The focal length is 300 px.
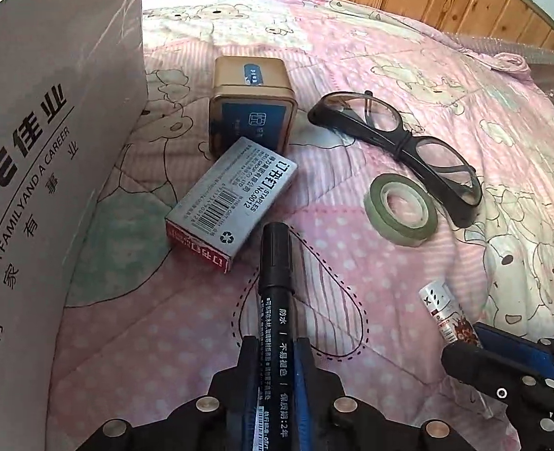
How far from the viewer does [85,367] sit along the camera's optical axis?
10.4cm

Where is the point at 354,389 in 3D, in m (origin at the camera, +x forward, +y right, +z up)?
(0.117, 0.035, -0.072)

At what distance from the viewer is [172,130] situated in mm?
191

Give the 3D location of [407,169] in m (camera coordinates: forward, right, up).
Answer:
(0.203, 0.093, 0.043)

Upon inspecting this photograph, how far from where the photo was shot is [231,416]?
70 millimetres

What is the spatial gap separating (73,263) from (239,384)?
10.5cm

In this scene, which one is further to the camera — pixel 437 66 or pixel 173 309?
pixel 437 66

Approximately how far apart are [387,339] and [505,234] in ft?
0.477

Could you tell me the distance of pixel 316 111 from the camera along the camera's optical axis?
21.3cm

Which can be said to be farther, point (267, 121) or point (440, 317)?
point (267, 121)

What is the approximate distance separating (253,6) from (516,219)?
1.469 feet

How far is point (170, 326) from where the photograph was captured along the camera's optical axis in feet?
0.399

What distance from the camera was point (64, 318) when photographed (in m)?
0.114

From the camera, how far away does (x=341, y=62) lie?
29.0cm

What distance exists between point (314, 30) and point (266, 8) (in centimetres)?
10.6

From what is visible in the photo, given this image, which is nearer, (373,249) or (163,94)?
(373,249)

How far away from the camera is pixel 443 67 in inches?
14.59
